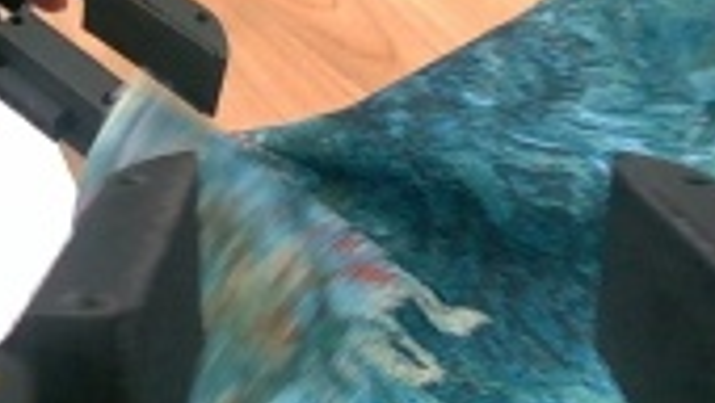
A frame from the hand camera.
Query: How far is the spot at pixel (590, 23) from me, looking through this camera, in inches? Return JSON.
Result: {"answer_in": 9.2}
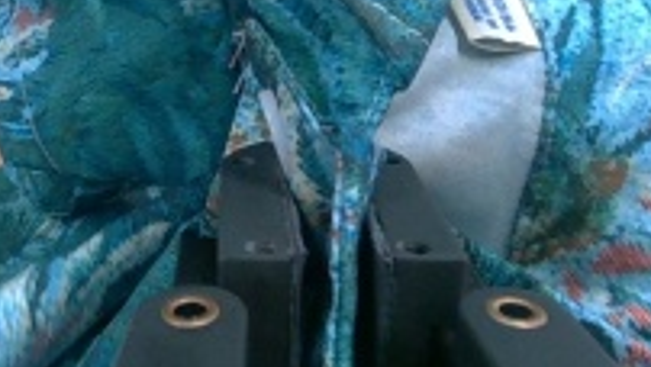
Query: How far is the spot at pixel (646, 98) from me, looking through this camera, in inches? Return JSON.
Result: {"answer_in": 4.9}
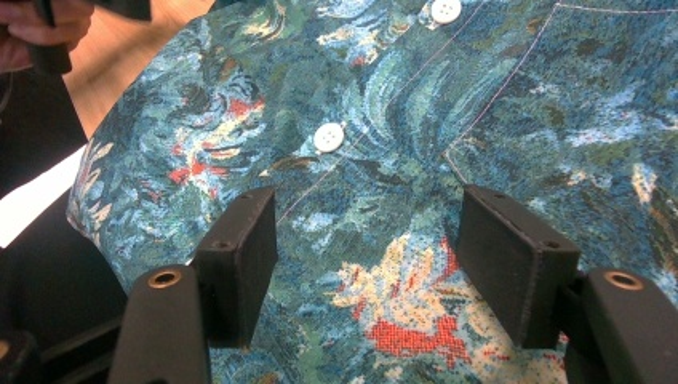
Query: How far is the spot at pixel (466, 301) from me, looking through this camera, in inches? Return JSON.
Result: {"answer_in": 3.6}
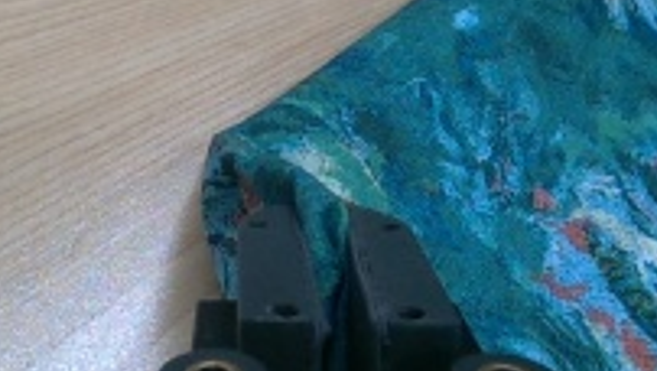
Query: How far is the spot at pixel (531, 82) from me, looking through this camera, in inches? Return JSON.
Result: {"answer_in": 8.3}
